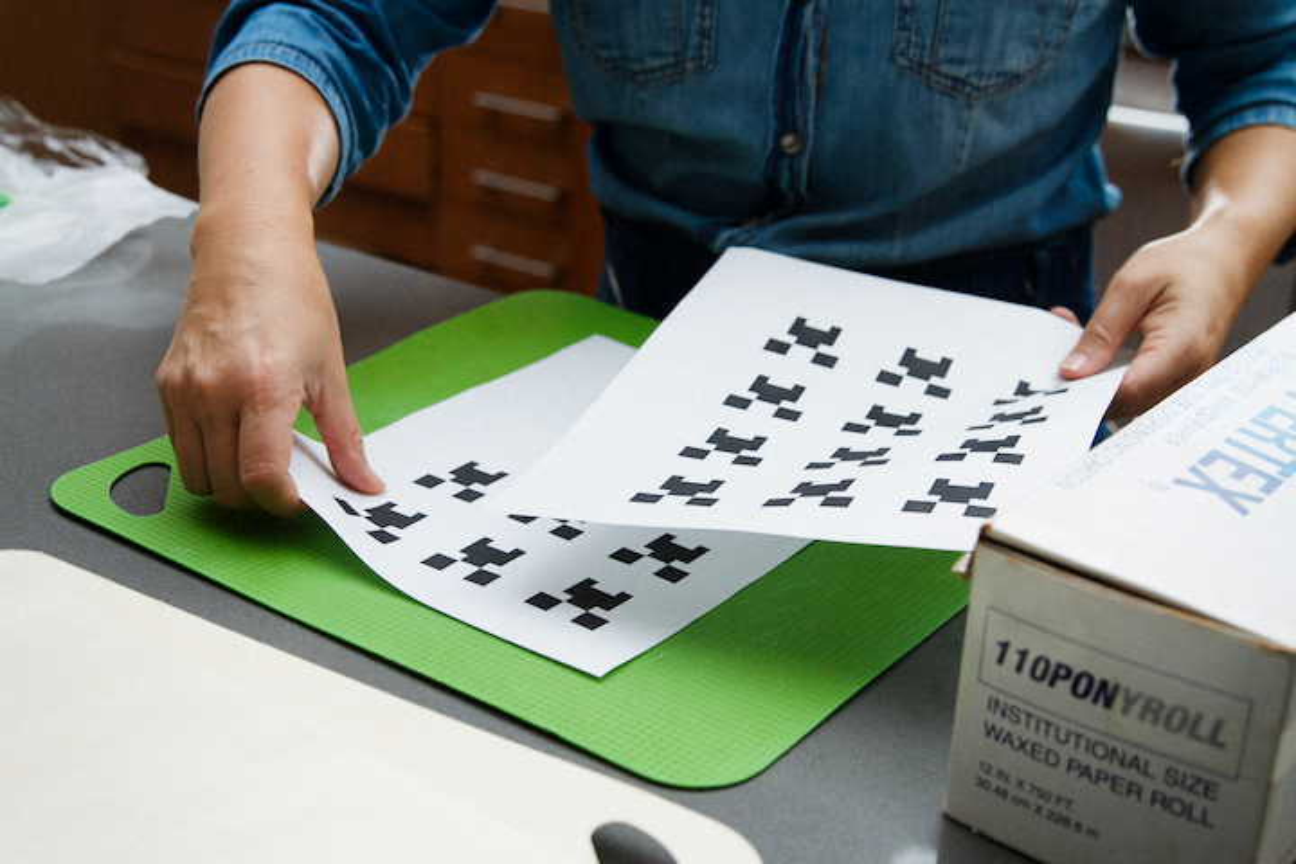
From the image, estimate how long the green cutting mat really is. Use centimetres. Round it. Say it as you would aloud.
Thirty-five centimetres.
length the white paper sheet at pixel [828, 411] please
Use centimetres. Round it. Say it as you would aloud.
Twenty-eight centimetres.
What depth would a depth sensor at the camera report for the rolled-up sleeve cuff at pixel [310, 76]? Use centimetres. Round it. Say it as you would aloud.
Eighty-nine centimetres.
ok so the dark jeans and the green cutting mat, which one is further away from the camera in this shot
The dark jeans.
